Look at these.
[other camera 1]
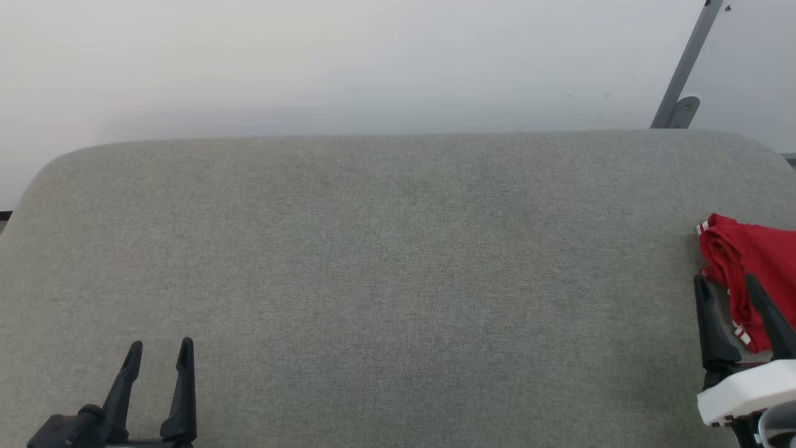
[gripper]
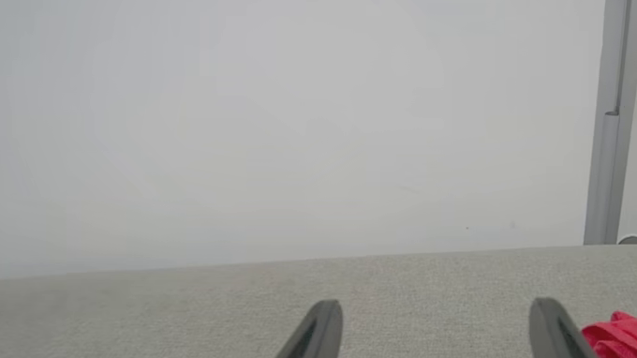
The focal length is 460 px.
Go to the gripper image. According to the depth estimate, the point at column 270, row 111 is 630 millimetres from the camera.
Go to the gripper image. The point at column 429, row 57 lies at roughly 566 millimetres from the camera.
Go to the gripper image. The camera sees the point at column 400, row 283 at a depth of 405 millimetres.
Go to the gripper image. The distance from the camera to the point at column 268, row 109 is 630 millimetres.
